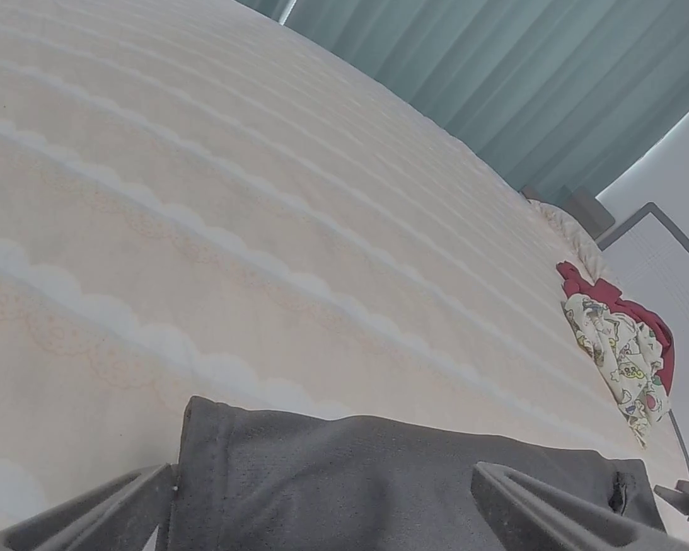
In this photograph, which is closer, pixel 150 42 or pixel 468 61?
pixel 150 42

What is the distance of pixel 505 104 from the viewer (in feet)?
4.46

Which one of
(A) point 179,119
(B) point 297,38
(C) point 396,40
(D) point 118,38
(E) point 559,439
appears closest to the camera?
(A) point 179,119

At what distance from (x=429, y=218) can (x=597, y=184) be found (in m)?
1.86

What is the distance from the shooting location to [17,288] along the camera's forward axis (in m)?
0.10

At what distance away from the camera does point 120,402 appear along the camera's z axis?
0.10 meters

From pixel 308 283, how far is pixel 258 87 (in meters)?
0.33

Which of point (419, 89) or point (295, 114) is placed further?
point (419, 89)

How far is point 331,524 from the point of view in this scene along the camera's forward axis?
108 mm

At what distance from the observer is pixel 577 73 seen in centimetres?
120.5

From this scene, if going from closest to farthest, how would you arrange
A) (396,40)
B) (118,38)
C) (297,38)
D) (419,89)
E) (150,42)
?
(118,38), (150,42), (297,38), (396,40), (419,89)

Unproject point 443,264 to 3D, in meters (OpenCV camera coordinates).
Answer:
(0.104, -0.012, 0.340)

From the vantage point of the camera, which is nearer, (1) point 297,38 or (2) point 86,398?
(2) point 86,398

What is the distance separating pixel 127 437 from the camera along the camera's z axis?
0.09m

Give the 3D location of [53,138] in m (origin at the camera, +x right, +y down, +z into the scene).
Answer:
(-0.180, -0.092, 0.155)

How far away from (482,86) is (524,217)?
2.463 feet

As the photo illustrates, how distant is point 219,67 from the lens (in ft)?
1.23

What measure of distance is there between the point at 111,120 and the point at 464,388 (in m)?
0.33

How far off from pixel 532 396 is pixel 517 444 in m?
0.10

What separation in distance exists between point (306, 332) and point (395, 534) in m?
0.11

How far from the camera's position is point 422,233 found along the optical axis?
1.177ft

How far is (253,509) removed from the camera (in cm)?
9.7

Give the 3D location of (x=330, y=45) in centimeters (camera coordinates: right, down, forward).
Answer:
(-4.7, -96.7, 123.4)
